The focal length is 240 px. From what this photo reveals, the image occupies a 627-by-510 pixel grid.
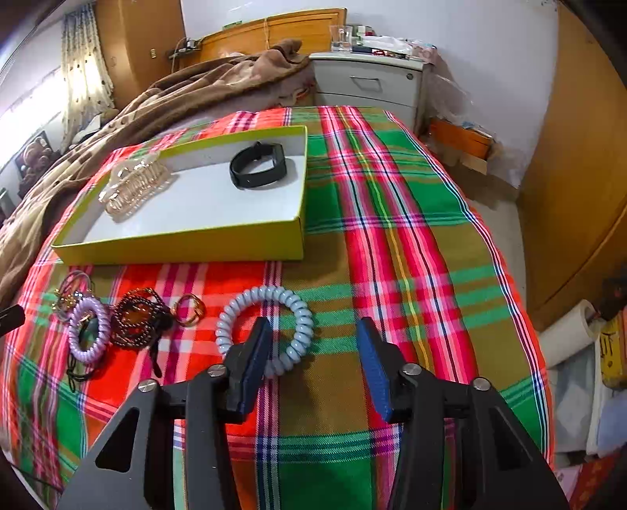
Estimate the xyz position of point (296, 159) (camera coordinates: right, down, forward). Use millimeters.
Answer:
(-15, -107, 231)

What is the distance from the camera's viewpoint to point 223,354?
11.7 cm

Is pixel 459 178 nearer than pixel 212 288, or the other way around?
pixel 212 288

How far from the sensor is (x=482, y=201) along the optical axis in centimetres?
93.5

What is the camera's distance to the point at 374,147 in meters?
0.238

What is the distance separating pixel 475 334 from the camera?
0.375ft

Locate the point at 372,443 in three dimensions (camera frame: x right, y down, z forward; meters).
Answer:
(0.028, 0.083, 0.086)

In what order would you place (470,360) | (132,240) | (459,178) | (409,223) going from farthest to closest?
1. (459,178)
2. (409,223)
3. (132,240)
4. (470,360)

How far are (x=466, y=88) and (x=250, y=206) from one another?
119.0 cm

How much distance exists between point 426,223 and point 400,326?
0.088 meters

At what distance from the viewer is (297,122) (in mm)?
297

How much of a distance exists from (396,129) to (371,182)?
14.2 centimetres

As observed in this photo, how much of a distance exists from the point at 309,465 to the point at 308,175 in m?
0.217

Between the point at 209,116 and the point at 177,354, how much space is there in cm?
62.5

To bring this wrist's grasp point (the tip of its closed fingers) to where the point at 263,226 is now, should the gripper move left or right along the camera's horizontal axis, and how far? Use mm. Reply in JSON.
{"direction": "left", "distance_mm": 28}

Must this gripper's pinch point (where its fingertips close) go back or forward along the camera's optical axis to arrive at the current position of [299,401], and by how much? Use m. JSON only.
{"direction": "back", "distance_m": 0.026}

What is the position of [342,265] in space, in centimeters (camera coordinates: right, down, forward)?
(1.9, 0.1, 15.0)

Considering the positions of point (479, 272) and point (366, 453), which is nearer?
point (366, 453)

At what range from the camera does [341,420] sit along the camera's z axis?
96 millimetres

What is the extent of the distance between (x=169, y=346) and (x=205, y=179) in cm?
17.1

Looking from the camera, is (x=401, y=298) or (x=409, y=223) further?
(x=409, y=223)

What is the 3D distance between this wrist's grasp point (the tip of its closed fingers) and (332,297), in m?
0.022

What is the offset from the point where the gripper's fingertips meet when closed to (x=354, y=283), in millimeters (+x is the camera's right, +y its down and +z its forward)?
(24, -24, 13)

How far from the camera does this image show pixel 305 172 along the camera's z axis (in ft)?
0.521

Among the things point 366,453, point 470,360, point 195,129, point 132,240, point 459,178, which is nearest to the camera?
point 366,453

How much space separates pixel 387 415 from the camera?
0.202 ft

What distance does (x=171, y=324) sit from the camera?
13.0 cm
